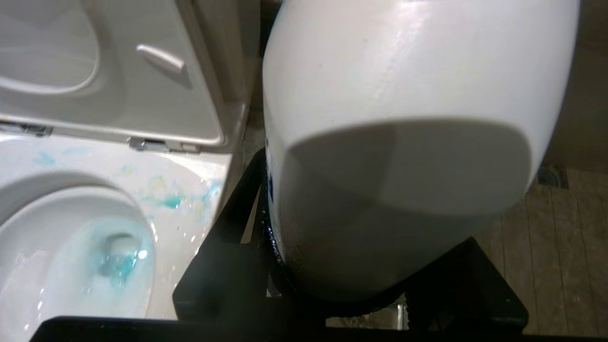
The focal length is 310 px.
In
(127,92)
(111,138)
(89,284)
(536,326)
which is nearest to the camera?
(127,92)

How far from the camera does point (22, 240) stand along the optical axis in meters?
0.468

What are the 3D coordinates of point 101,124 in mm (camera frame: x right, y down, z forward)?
(-265, -61, 392)

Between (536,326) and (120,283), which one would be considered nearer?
(120,283)

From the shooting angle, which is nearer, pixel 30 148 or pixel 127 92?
pixel 127 92

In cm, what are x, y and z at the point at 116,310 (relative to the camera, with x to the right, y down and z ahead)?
(-33.6, 24.7, 53.3)

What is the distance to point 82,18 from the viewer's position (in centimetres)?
26.7

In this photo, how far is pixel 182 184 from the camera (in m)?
0.436

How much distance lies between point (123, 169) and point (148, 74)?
0.198m

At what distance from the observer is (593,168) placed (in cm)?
94.5

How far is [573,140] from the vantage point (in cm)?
81.9

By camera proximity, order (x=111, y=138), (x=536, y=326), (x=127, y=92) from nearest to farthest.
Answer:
(x=127, y=92), (x=111, y=138), (x=536, y=326)

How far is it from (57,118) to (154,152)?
0.399 feet

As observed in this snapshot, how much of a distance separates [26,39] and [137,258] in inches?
16.37

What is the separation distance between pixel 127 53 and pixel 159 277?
27.8 cm

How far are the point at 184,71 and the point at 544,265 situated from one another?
3.375ft

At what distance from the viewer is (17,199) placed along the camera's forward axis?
436 mm

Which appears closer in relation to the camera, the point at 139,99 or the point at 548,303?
the point at 139,99

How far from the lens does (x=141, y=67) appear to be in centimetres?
29.1

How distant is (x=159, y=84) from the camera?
31.3cm

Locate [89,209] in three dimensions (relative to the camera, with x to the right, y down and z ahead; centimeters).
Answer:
(-36.7, 6.5, 51.1)

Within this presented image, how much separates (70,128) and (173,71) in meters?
0.223

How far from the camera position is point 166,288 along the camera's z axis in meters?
0.395
